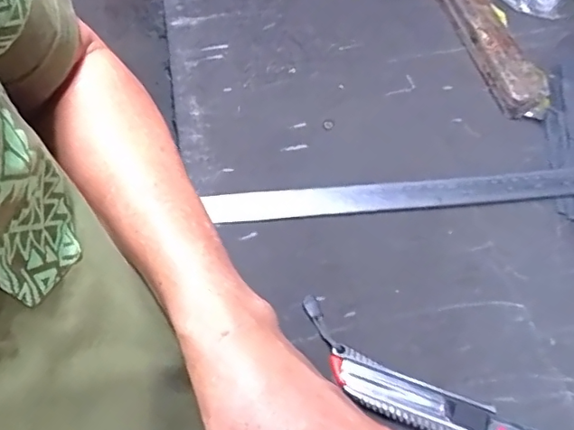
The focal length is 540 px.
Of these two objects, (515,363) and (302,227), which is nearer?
(515,363)

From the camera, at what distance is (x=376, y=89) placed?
608mm

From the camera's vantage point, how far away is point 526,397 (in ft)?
1.367

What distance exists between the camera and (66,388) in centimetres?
21.9

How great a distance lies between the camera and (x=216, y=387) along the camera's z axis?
0.780ft

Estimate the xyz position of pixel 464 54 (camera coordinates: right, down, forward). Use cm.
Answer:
(20.2, -18.3, 62.4)

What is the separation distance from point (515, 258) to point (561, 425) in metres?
0.137

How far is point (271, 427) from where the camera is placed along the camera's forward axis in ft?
0.737

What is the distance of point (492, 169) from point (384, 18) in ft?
0.891

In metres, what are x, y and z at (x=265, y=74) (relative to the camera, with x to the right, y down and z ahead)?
(-0.026, -0.166, 0.634)

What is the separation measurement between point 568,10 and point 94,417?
0.697 meters

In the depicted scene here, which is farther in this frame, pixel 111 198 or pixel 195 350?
pixel 111 198

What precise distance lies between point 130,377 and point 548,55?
0.597m

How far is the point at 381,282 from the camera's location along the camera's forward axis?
477mm

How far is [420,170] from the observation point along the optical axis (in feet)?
1.774

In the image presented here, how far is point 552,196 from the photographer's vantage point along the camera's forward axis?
51.4 cm

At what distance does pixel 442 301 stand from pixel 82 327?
31.9 cm

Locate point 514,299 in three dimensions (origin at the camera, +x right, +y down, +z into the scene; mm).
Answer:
(190, 70, 463)

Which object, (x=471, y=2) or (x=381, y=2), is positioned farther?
(x=381, y=2)

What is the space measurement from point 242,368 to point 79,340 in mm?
72

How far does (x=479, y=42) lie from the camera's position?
24.11 inches

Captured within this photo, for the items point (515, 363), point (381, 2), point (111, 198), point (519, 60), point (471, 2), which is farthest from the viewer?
point (381, 2)

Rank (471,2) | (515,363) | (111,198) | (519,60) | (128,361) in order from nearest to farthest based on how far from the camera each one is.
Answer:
(128,361), (111,198), (515,363), (519,60), (471,2)
